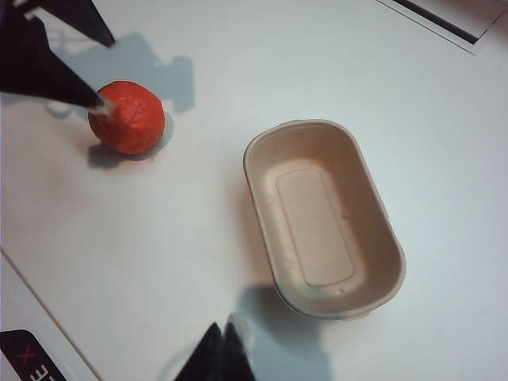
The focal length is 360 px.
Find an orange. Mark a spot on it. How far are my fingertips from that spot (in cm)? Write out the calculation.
Where the fingertips would meet: pixel (224, 329), depth ≈ 9.6 cm
Orange: pixel (128, 117), depth ≈ 35.2 cm
Forward = object depth - fingertip depth = 35.2 - 9.6 = 25.6 cm
Right of the fingertips ≈ -11.8 cm
Down from the fingertips ≈ -10.7 cm
Straight-line distance = √(forward² + right² + down²) = √(25.6² + (-11.8)² + (-10.7)²) = 30.2 cm
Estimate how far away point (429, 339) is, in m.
0.324
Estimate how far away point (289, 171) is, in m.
0.396
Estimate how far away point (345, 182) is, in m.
0.371
